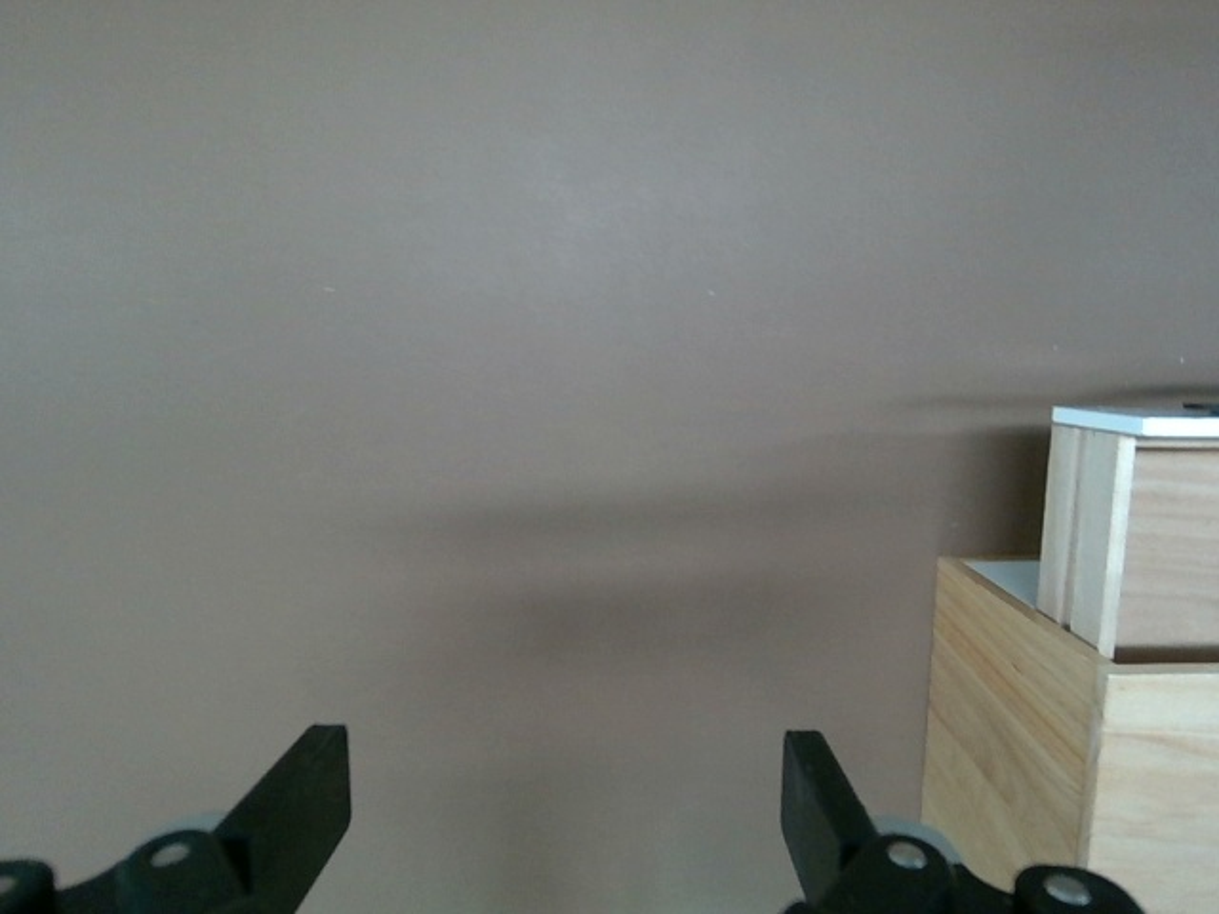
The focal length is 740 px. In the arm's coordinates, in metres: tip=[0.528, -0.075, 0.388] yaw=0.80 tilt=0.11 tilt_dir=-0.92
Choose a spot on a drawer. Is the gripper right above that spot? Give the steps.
Drawer: pixel (1143, 543)
Where the gripper would land: (610, 441)
Gap right in the image ≈ 0.302 m
Gap up in the image ≈ -0.038 m
Image right, in the arm's axes = (cos(yaw), sin(yaw)) = (cos(0.80), sin(0.80)) = (0.697, 0.717)
Image up, in the arm's axes = (-sin(yaw), cos(yaw)) = (-0.717, 0.697)
Move = gap right * image right + gap up * image up = 0.302 * (0.697, 0.717) + (-0.038) * (-0.717, 0.697) = (0.238, 0.190) m
New position = tip + move = (0.528, -0.075) + (0.238, 0.190) = (0.766, 0.115) m
Distance to move = sqrt(0.238^2 + 0.190^2) = 0.305 m
Lined up (within 0.02 m)? 0.305 >= 0.02, so no
